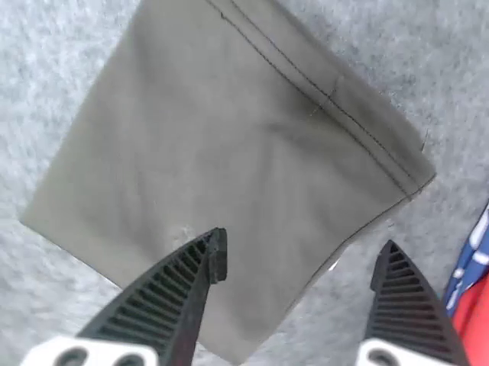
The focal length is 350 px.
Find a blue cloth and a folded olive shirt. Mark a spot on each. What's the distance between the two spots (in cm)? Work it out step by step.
Blue cloth: pixel (477, 252), depth ≈ 20.4 cm
Folded olive shirt: pixel (229, 174), depth ≈ 20.3 cm
Gap in the image plane ≈ 15.2 cm
Depth gap = 20.4 − 20.3 = 0.1 cm
Total distance = √(gap in the image plane² + depth gap²) = √(15.2² + 0.1²) = 15.2 cm
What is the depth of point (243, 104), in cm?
19.1
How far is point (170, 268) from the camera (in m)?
0.104
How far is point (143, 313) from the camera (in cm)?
8.6
